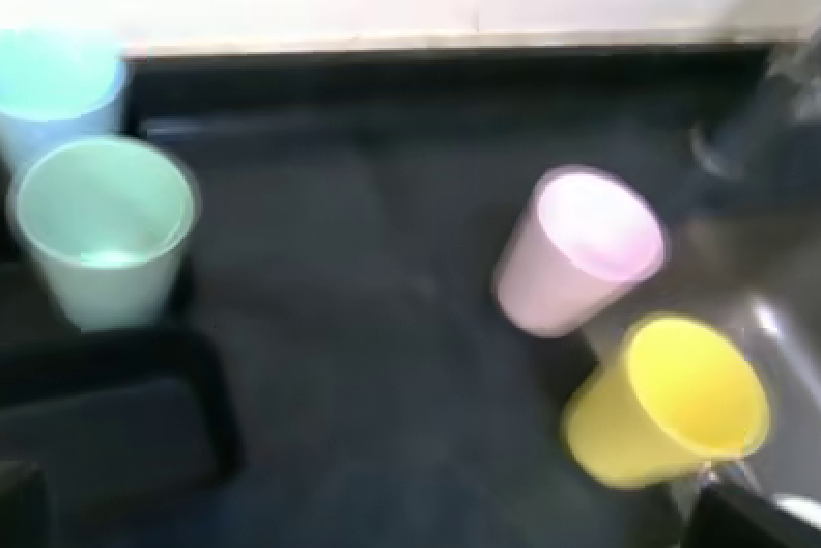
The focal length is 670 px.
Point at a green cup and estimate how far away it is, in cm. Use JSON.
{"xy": [104, 196], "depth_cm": 34.9}
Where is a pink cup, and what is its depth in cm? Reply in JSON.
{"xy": [569, 218], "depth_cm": 42.4}
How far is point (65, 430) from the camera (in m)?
0.339
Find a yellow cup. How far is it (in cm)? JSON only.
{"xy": [633, 430], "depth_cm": 34.5}
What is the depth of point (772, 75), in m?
0.510
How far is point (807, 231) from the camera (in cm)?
60.9
